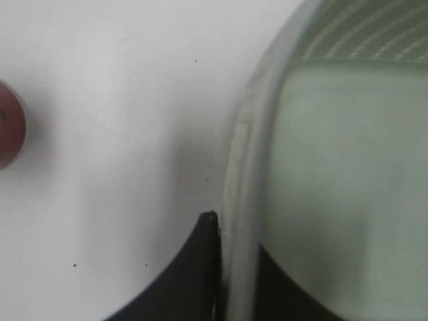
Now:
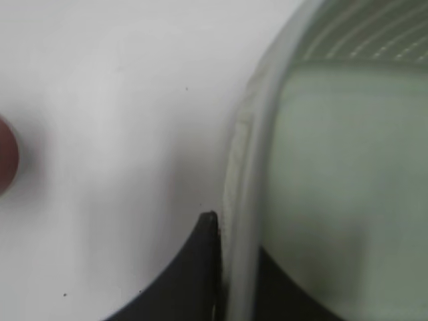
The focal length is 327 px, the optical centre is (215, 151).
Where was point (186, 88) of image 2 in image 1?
[193, 64]
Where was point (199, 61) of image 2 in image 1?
[207, 36]
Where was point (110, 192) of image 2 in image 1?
[115, 166]
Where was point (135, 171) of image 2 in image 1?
[140, 146]
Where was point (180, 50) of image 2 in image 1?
[189, 25]
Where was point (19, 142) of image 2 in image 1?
[25, 112]
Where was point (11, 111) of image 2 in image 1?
[17, 80]
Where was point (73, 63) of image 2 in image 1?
[80, 34]
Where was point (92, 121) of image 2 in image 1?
[98, 94]
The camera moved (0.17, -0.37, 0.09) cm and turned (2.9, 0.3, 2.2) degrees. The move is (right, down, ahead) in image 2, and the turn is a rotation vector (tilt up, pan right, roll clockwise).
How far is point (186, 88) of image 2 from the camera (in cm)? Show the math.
Match in image 1: (193, 64)
Lens distortion: small
Without the rotation = (193, 64) rotated by (-2.9, -0.3, -2.2) degrees = (189, 82)
Shift in y = 82 - 88 = -6 px, too small to triangulate
Depth ≈ 20.7 cm
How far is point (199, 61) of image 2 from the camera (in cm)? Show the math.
Match in image 1: (207, 36)
Lens distortion: small
Without the rotation = (207, 36) rotated by (-2.9, -0.3, -2.2) degrees = (201, 55)
Shift in y = 55 - 61 = -6 px, too small to triangulate
Depth ≈ 20.7 cm
